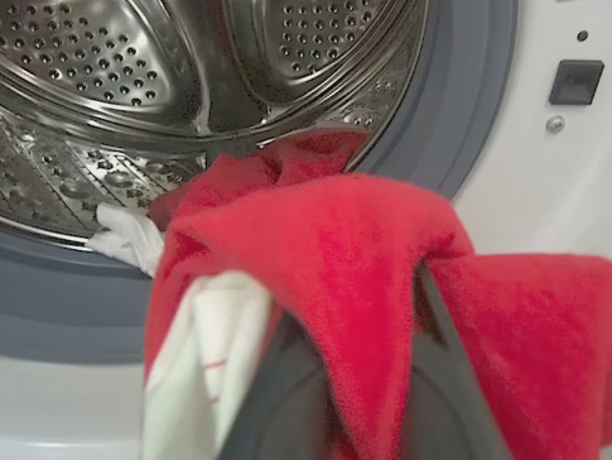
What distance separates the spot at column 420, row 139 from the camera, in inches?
11.4 inches.
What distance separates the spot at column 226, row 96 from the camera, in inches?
26.6 inches.
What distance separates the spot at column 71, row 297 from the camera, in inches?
14.0 inches.
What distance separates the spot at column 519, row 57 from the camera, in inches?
10.3 inches.
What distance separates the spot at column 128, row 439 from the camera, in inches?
15.6 inches.
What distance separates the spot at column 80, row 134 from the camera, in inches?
26.4 inches.
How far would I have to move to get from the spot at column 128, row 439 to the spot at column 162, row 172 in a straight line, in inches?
12.5 inches.
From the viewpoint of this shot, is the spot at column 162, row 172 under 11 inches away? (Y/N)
N.
